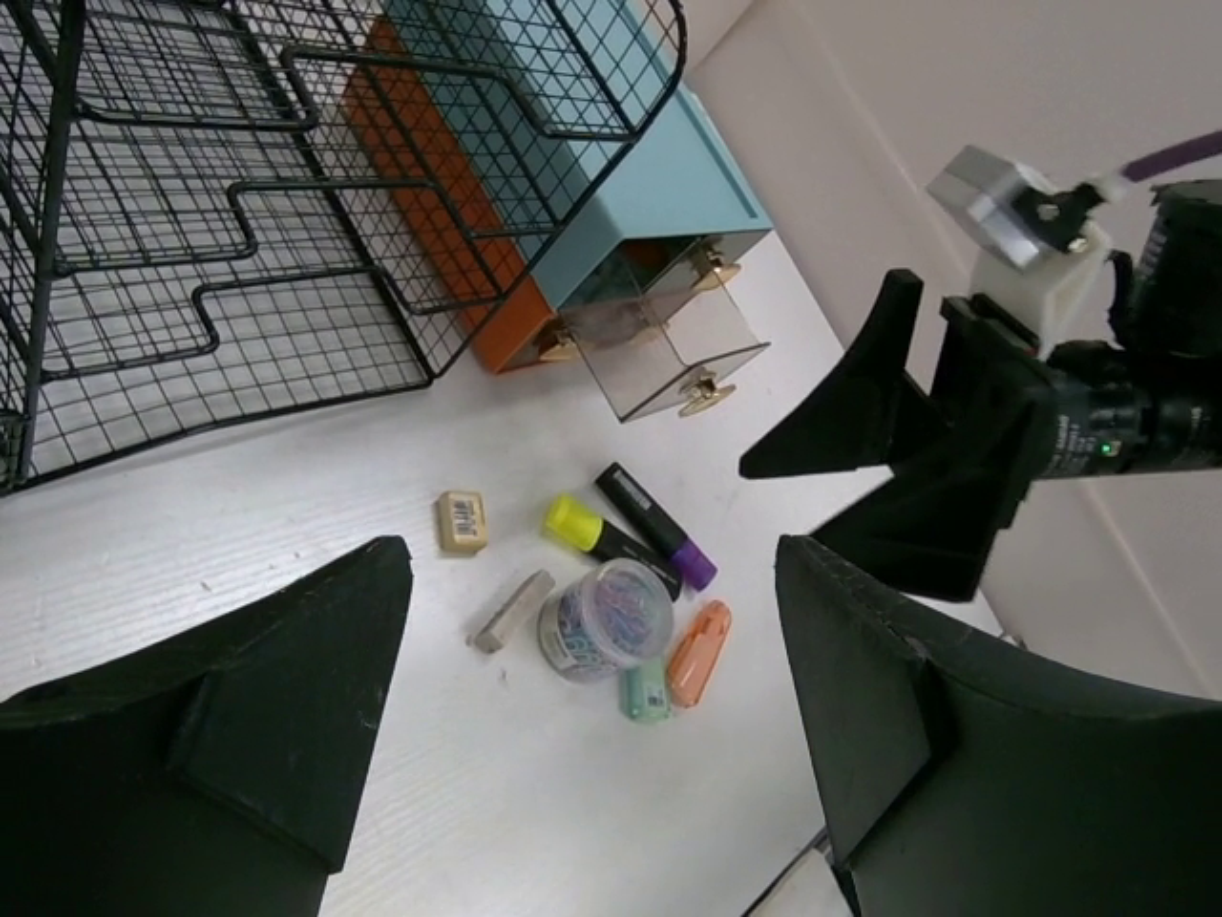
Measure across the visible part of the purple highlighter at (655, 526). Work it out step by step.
True size ≈ 10.6 cm
Endpoints: (603, 471), (709, 583)
Size in the image = sqrt((709 - 603)^2 + (583 - 471)^2) = 154 px
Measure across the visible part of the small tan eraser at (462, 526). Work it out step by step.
True size ≈ 3.5 cm
Endpoints: (462, 491), (462, 553)
Size in the image = 553 - 491 = 62 px
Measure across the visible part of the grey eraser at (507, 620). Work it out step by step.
True size ≈ 5.7 cm
Endpoints: (479, 649), (551, 577)
Size in the image = sqrt((551 - 479)^2 + (649 - 577)^2) = 102 px
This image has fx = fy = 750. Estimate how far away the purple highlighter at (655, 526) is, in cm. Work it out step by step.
Depth = focal length * true size / size in the image = 750 * 10.6 / 154 = 51.6 cm
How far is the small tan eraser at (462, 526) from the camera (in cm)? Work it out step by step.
Depth = focal length * true size / size in the image = 750 * 3.5 / 62 = 42.3 cm
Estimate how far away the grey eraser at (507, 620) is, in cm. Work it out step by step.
Depth = focal length * true size / size in the image = 750 * 5.7 / 102 = 41.9 cm
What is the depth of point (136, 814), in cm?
6.6
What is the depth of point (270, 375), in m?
0.398
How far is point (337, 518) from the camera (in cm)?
38.7
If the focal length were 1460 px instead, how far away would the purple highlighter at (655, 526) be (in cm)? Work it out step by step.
Depth = focal length * true size / size in the image = 1460 * 10.6 / 154 = 100.5 cm
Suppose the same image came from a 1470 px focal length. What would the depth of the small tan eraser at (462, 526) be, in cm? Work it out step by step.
Depth = focal length * true size / size in the image = 1470 * 3.5 / 62 = 83.0 cm
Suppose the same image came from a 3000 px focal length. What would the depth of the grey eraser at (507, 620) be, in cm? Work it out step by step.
Depth = focal length * true size / size in the image = 3000 * 5.7 / 102 = 167.6 cm
